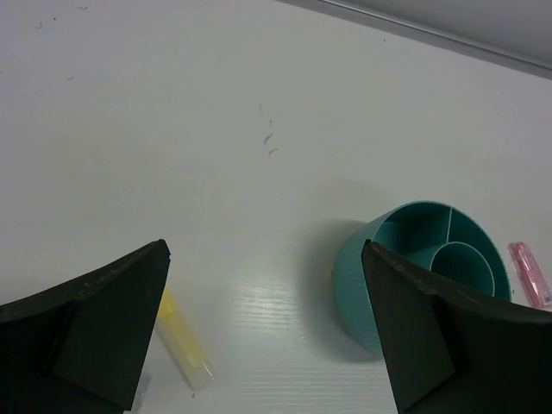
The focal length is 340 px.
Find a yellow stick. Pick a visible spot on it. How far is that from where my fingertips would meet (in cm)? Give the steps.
Where the fingertips would meet: pixel (263, 249), depth: about 14.9 cm
Yellow stick: pixel (184, 342), depth: about 31.1 cm
Ahead = object depth - fingertip depth = 31.1 - 14.9 = 16.2 cm
Right of the fingertips: about -8.1 cm
Down from the fingertips: about 10.7 cm
Total distance = sqrt(ahead^2 + right^2 + down^2) = sqrt(16.2^2 + (-8.1)^2 + 10.7^2) = 21.0 cm
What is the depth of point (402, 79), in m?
0.48
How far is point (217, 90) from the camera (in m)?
0.40
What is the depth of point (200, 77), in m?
0.40
